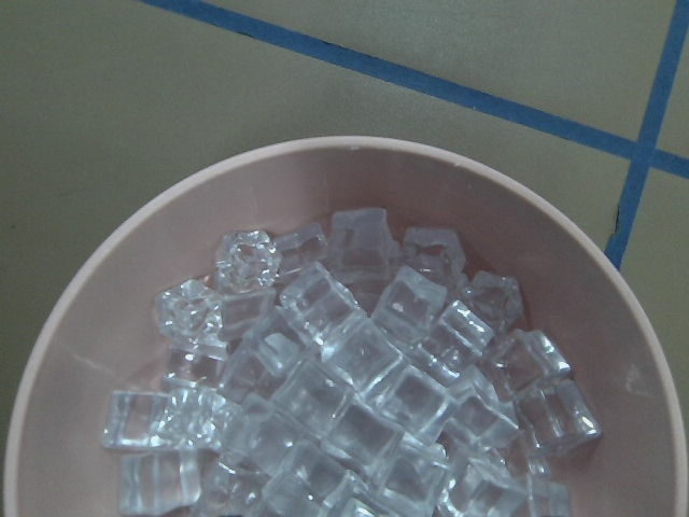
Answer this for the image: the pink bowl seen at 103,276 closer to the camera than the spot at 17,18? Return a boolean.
True
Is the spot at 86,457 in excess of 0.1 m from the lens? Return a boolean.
True
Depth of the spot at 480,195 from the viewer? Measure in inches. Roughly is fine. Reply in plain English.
The distance between the lens and the spot at 480,195 is 6 in.
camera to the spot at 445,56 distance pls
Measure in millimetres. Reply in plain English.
Along the camera's viewing axis, the spot at 445,56 is 255 mm out.
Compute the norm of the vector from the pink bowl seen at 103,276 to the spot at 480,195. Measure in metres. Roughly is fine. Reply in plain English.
The distance separating the pink bowl seen at 103,276 and the spot at 480,195 is roughly 0.12 m.
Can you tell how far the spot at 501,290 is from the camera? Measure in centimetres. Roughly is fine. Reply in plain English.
In this image, the depth of the spot at 501,290 is roughly 20 cm.
